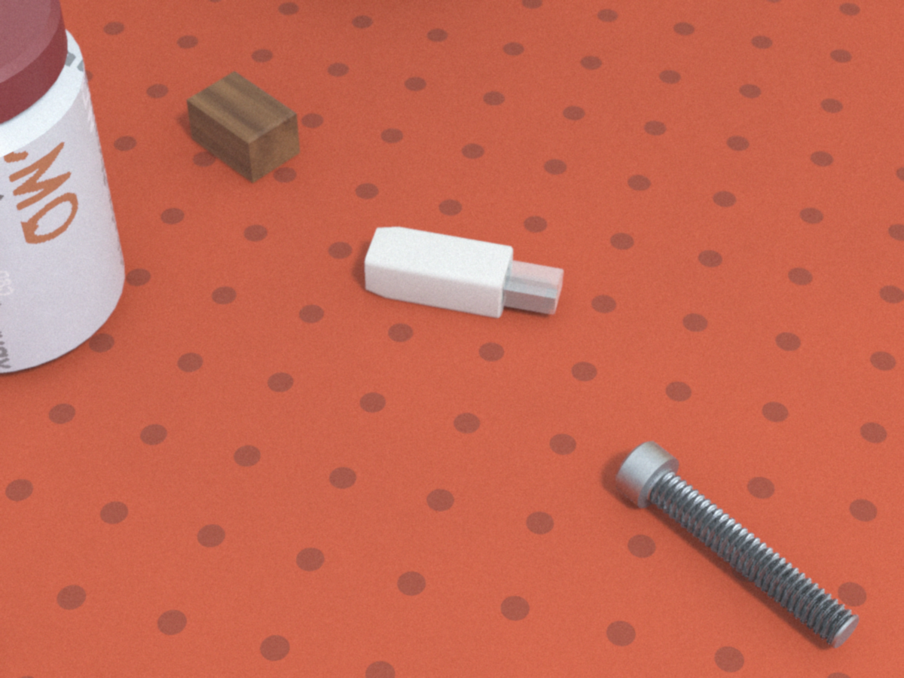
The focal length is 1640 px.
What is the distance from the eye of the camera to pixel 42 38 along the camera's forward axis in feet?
1.270

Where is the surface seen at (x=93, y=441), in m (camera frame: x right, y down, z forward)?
(-0.095, 0.027, 0.431)

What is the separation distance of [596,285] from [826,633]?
0.423 feet

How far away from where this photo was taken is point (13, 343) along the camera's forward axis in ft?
1.418

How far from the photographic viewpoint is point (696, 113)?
521 millimetres

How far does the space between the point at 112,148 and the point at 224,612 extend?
0.175 metres

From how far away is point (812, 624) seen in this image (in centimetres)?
38.7

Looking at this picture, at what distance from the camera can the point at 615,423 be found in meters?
0.437

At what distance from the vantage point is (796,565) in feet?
1.336

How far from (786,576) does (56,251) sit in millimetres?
199

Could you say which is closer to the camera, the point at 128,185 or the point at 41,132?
the point at 41,132

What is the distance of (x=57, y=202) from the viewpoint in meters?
0.410

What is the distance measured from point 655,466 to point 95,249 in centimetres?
15.7

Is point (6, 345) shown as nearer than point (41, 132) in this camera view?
No

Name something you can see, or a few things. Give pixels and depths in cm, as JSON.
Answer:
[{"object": "block", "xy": [243, 126], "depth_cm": 48.8}]

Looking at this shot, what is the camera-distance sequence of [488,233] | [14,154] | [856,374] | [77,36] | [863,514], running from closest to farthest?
[14,154]
[863,514]
[856,374]
[488,233]
[77,36]

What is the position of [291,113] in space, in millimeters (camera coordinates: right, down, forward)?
(-48, -68, 493)

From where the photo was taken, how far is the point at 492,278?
45.2 centimetres
